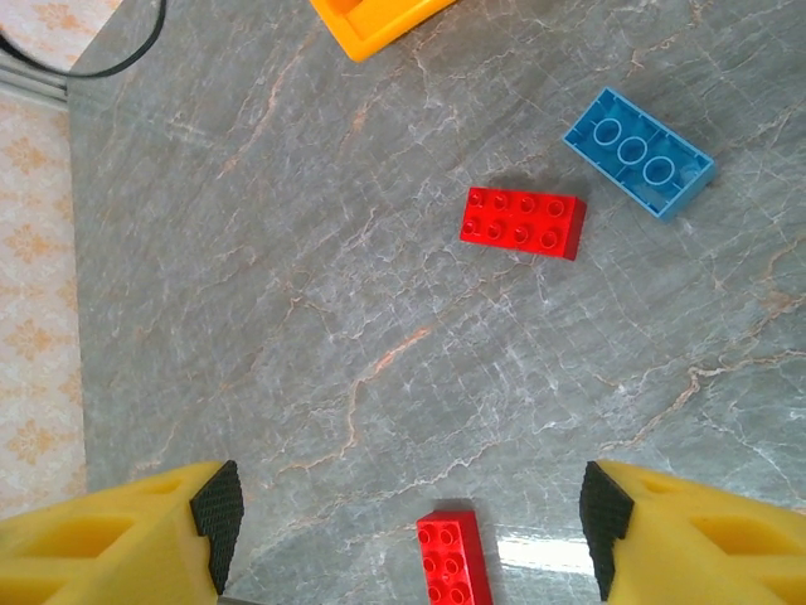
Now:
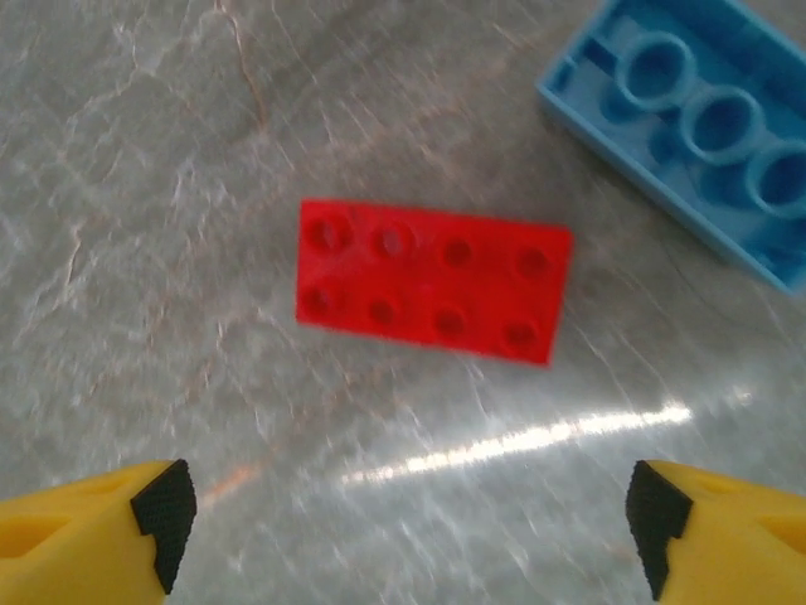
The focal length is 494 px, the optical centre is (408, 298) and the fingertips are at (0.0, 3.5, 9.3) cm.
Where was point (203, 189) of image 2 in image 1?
[431, 191]
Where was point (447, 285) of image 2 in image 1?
[522, 220]
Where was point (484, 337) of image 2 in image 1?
[535, 242]
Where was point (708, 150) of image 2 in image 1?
[629, 161]
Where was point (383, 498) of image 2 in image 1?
[487, 347]
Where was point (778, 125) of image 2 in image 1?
[657, 152]
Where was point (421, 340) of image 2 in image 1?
[509, 246]
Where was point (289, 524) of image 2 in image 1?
[438, 362]
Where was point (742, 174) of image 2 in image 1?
[642, 171]
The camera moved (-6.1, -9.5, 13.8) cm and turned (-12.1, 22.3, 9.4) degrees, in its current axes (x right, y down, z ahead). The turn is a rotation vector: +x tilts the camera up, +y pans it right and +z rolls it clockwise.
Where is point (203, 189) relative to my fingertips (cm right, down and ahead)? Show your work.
Match in image 1: (431, 191)
Lens distortion: small
With the camera's turn undone = (431, 191) rotated by (12.1, -22.3, -9.4) degrees = (195, 76)
Disparity in y = 76 - 189 = -113 px
Pixels from centre = 76 - 298 = -222 px
Depth = (focal length · move down - pixels from centre · move ahead) / disparity = (494 · (-9.5) - (-222) · 13.8) / (-113) = (-4693 - (-3063.6)) / (-113) = -1629.4 / (-113) = 14.4 cm
Right of the camera = (x - centre x) · depth / focal length = (203 - 408) · 14.4 / 494 = -6.0 cm
Down from the camera = (y - centre y) · depth / focal length = (189 - 298) · 14.4 / 494 = -3.2 cm
Offset = (right, down, depth) - fingertips = (-6.0, -3.2, 14.4) - (0.0, 3.5, 9.3) = (-6.0, -6.7, 5.1) cm
Between the fingers? no
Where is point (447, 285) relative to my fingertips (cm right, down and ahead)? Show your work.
Match in image 1: (522, 220)
Lens distortion: small
With the camera's turn undone = (522, 220) rotated by (12.1, -22.3, -9.4) degrees = (304, 105)
Disparity in y = 105 - 285 = -180 px
Pixels from centre = 105 - 298 = -193 px
Depth = (focal length · move down - pixels from centre · move ahead) / disparity = (494 · (-9.5) - (-193) · 13.8) / (-180) = (-4693 - (-2663.4)) / (-180) = -2029.6 / (-180) = 11.3 cm
Right of the camera = (x - centre x) · depth / focal length = (447 - 408) · 11.3 / 494 = 0.9 cm
Down from the camera = (y - centre y) · depth / focal length = (285 - 298) · 11.3 / 494 = -0.3 cm
Offset = (right, down, depth) - fingertips = (0.9, -0.3, 11.3) - (0.0, 3.5, 9.3) = (0.9, -3.8, 2.0) cm
Between the fingers? no
